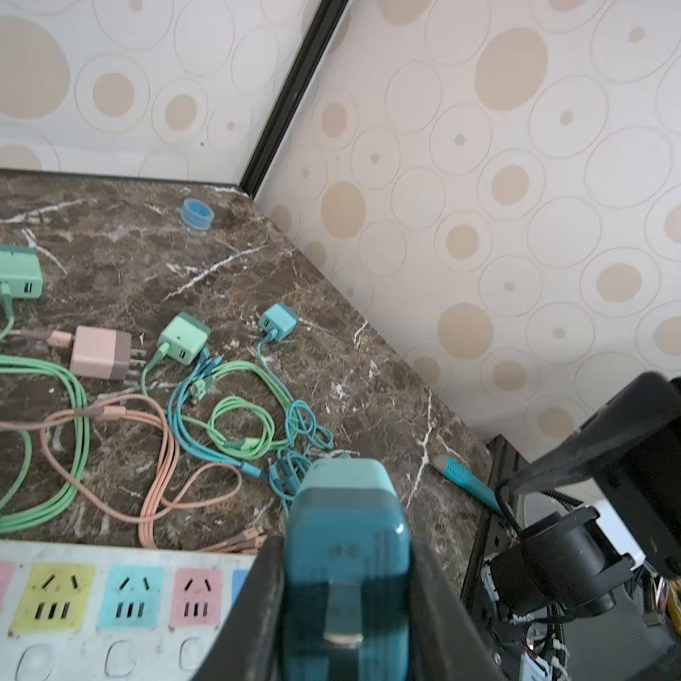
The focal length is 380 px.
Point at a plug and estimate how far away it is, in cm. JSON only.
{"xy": [10, 263], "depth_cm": 35.2}
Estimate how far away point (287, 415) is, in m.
0.453
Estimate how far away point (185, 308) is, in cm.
48.0
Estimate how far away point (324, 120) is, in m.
0.748
